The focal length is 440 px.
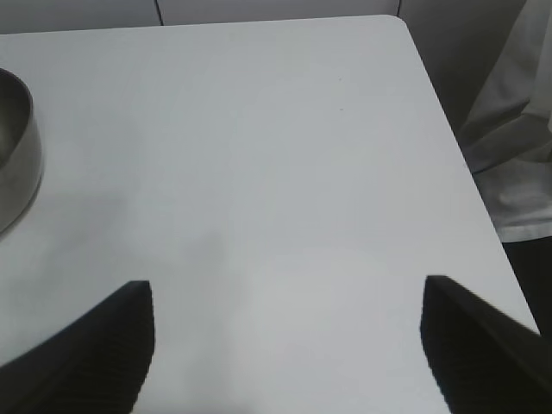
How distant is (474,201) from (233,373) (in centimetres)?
28.1

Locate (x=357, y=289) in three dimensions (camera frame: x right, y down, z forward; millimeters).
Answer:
(66, 77, 369)

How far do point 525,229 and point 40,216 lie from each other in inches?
22.45

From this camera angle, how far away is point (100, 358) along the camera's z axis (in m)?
0.090

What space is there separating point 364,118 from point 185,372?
0.334m

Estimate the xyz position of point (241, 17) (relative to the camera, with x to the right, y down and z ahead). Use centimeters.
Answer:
(-5.5, -26.4, 65.4)

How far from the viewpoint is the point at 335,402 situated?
12.24 inches

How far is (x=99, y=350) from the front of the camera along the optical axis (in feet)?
0.295

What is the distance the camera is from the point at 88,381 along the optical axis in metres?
0.085

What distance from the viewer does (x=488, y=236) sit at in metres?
0.409

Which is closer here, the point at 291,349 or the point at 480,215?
the point at 291,349

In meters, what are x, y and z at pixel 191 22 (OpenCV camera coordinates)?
(-0.128, -0.257, 0.654)

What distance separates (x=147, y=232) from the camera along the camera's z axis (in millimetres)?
398

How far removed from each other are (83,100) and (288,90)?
24.0cm

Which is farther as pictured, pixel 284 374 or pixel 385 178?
pixel 385 178

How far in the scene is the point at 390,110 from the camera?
52.2 centimetres

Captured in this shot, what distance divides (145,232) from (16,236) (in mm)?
109

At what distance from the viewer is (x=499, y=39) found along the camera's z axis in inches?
27.57

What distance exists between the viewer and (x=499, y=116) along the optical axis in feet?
1.971

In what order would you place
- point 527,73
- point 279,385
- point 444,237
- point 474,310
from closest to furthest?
1. point 474,310
2. point 279,385
3. point 444,237
4. point 527,73

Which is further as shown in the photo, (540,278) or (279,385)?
(540,278)

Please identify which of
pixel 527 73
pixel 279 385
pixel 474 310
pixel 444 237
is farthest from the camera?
pixel 527 73

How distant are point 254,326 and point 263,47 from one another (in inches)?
15.64
